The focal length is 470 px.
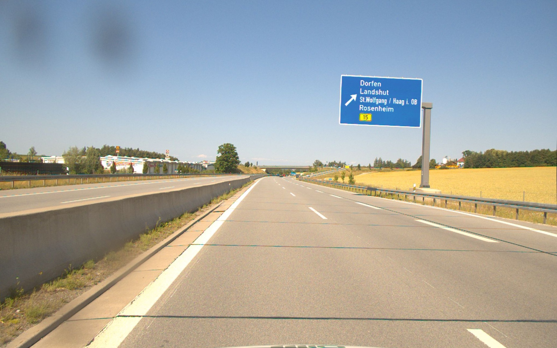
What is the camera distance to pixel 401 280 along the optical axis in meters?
6.92

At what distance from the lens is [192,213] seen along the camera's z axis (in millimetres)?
16097

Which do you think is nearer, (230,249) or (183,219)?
(230,249)

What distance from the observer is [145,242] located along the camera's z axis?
9.61 meters

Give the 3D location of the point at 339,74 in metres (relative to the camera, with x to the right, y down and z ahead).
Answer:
(4.72, -7.80, 39.40)

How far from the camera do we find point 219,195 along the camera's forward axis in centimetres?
2675

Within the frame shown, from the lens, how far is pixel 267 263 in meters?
8.16

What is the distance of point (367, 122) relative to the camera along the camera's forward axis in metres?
39.7

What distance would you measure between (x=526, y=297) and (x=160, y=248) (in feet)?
21.4

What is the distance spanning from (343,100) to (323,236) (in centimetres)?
2916

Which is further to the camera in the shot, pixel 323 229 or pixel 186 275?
pixel 323 229

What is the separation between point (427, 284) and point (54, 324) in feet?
15.8

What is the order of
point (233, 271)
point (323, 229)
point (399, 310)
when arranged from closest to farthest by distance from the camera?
point (399, 310)
point (233, 271)
point (323, 229)

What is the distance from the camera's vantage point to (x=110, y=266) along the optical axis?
24.5 ft

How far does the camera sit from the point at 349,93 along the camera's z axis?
39.7 meters

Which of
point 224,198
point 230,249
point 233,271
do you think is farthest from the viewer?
point 224,198

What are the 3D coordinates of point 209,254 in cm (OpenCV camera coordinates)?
(-138, 149, 882)

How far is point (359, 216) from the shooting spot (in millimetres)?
18062

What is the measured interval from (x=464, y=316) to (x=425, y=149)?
36.4 m

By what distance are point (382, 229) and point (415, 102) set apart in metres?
28.5

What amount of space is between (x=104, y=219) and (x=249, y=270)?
3.09m

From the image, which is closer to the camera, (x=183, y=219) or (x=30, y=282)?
(x=30, y=282)

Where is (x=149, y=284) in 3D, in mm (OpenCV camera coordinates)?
(-1848, 1494, 6464)
